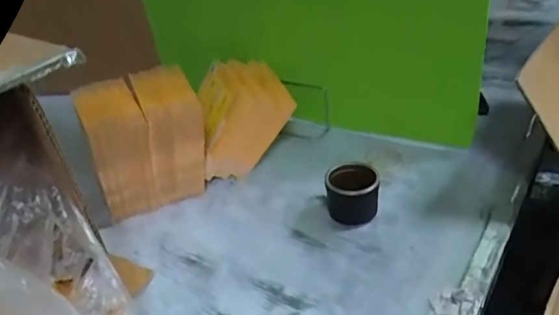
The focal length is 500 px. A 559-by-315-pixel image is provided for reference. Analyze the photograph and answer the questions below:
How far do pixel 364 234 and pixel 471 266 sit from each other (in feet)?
0.412

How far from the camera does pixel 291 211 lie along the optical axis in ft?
2.185

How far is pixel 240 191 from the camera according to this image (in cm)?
71.6

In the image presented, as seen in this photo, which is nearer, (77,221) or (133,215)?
(77,221)

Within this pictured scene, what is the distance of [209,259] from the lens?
596 millimetres

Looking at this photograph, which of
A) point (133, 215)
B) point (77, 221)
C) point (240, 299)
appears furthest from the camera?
point (133, 215)

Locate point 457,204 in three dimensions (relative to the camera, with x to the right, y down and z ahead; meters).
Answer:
(0.228, 0.060, 0.633)

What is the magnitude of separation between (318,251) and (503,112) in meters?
0.464

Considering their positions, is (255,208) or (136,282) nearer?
(136,282)

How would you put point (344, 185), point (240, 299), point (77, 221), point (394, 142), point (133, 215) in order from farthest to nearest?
point (394, 142)
point (133, 215)
point (344, 185)
point (240, 299)
point (77, 221)

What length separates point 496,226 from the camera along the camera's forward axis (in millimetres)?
583

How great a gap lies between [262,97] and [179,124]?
0.130 meters

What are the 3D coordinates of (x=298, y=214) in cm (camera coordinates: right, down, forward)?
(2.4, 7.5, 65.5)

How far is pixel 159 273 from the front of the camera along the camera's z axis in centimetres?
58.8

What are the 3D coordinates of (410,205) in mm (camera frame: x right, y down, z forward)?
(170, 63, 645)

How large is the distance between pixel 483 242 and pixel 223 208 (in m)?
0.331

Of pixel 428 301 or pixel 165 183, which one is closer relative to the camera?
pixel 428 301

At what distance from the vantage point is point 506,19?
115.0 centimetres

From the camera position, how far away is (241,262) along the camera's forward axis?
58.5 centimetres

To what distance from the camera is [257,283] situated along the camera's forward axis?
0.558m

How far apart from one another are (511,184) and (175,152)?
17.04 inches

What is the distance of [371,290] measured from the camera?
0.529m

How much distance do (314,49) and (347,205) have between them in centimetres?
19.8
